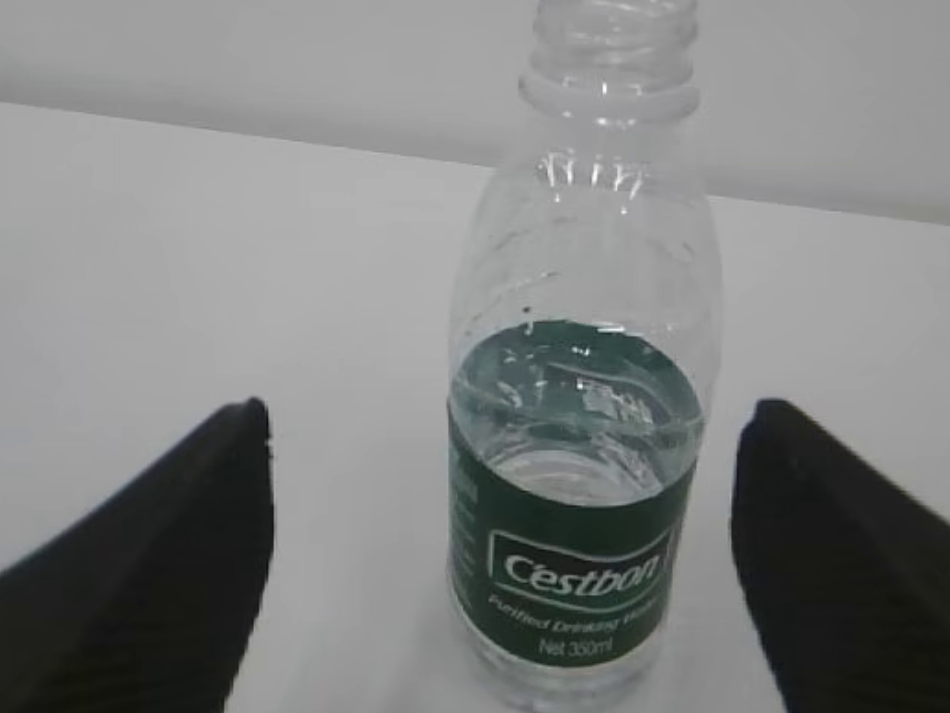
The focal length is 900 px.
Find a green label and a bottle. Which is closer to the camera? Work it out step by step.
Green label: pixel (563, 583), depth ≈ 19.5 cm
Bottle: pixel (587, 289), depth ≈ 17.1 cm
Depths: 17.1 < 19.5
Closer: bottle
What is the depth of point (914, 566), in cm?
7.8
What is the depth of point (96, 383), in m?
0.324
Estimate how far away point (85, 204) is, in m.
0.428
